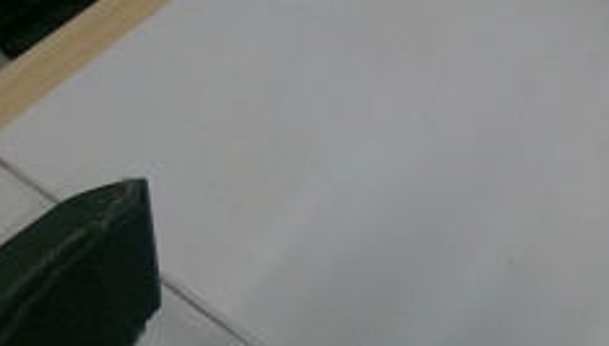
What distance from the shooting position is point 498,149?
0.304 meters

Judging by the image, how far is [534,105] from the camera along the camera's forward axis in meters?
0.317

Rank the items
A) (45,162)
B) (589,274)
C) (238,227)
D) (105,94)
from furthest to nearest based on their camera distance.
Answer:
1. (105,94)
2. (45,162)
3. (238,227)
4. (589,274)

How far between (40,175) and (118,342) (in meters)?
0.331

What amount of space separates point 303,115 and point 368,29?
8.8 cm

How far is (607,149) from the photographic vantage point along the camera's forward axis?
0.286m

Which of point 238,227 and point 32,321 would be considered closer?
point 32,321

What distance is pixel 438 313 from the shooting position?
256 mm

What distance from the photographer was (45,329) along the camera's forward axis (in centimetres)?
6.6

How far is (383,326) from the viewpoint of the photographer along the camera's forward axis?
25.9cm

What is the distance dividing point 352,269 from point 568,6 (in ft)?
0.783

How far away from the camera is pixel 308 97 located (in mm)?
367

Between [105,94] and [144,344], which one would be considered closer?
[144,344]

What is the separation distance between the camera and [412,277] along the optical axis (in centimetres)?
27.1

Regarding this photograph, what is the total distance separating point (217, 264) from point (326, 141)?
0.311 feet

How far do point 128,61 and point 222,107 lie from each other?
10.2 cm

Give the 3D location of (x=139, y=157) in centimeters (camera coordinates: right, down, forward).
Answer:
(-10.1, -1.0, 36.9)

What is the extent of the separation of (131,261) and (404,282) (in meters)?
0.207

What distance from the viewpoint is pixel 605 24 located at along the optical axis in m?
0.344

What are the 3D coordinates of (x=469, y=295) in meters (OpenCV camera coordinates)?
(0.077, 0.057, 0.257)

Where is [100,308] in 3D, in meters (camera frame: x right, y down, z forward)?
(-0.025, 0.017, 0.075)

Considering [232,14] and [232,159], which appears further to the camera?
[232,14]

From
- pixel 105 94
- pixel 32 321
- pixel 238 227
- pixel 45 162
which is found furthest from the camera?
pixel 105 94
